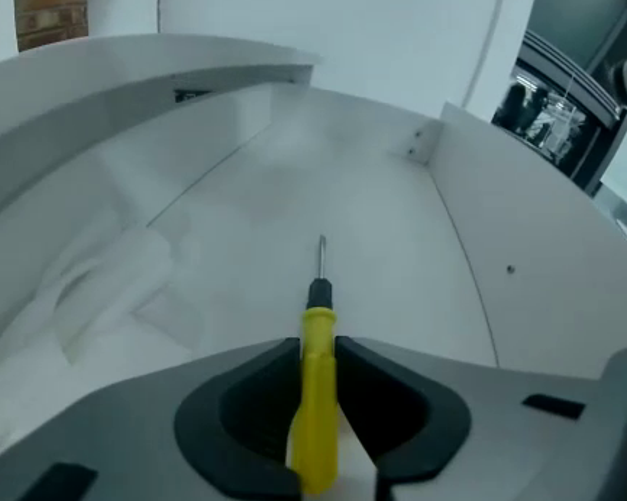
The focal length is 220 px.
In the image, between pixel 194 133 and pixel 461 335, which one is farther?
pixel 194 133

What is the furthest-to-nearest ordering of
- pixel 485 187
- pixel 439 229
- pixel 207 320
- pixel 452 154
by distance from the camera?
pixel 452 154 > pixel 439 229 > pixel 485 187 > pixel 207 320

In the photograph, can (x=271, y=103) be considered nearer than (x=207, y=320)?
No

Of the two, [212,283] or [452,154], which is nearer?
[212,283]

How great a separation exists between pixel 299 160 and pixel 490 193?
8.42 inches

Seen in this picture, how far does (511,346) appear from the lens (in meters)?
0.109

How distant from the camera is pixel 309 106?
30.7 centimetres

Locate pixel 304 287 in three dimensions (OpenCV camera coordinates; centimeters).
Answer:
(-0.6, 2.5, 14.4)

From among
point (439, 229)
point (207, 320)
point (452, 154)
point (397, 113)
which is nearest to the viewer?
point (207, 320)

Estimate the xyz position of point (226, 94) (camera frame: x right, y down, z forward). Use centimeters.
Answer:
(-9.7, -17.1, 19.9)

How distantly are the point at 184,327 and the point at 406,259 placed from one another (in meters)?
0.167

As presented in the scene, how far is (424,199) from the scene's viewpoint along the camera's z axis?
0.814 ft

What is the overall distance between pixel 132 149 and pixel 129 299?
103 mm

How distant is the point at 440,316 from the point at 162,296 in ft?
0.610

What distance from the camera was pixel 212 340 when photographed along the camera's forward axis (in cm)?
11.2

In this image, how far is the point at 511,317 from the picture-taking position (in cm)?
11.6

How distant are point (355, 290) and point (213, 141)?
0.683ft

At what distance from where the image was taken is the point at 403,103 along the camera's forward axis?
0.524 metres

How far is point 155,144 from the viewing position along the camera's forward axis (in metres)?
0.138

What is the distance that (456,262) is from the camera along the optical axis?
0.180m

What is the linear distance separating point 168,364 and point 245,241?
9.7cm

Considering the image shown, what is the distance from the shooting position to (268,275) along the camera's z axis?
14.5 centimetres

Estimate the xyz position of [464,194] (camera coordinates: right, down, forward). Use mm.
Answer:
(166, -60, 207)
